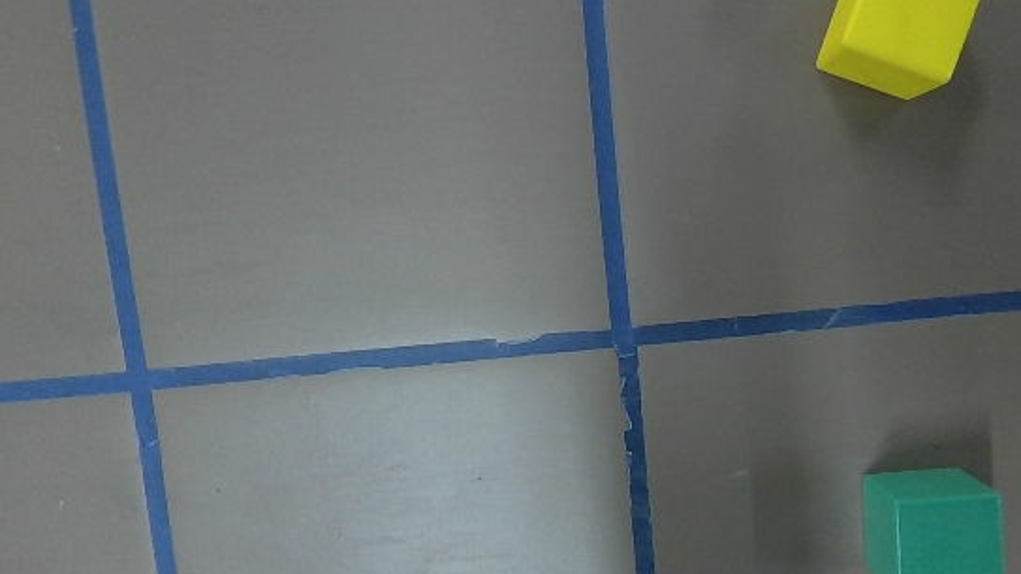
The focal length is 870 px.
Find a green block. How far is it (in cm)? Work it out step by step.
Pixel: (933, 522)
Opposite edges: (866, 541), (1003, 532)
Span in the image = √((1003 - 866)² + (541 - 532)²) = 137 px
Real span ≈ 6.3 cm
Depth = focal length × real span / span in the image = 870 × 6.3 / 137 = 40.0 cm
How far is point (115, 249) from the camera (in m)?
0.420
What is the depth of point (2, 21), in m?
0.407
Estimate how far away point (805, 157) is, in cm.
42.1
